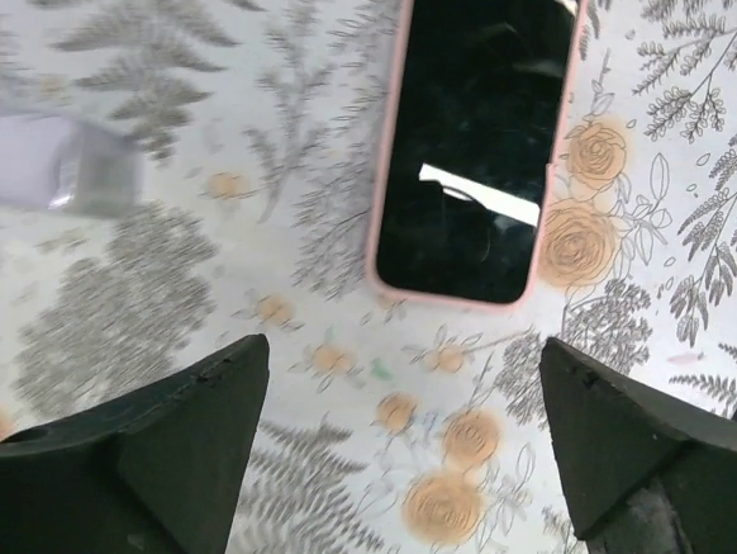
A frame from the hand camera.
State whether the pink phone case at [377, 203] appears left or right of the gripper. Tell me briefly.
Left for the pink phone case.
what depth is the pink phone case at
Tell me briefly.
21.9 cm.
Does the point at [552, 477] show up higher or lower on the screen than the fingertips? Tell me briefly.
In the photo, the point at [552, 477] appears lower than the fingertips.
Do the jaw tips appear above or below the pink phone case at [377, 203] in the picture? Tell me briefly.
In the picture, the jaw tips are below the pink phone case at [377, 203].
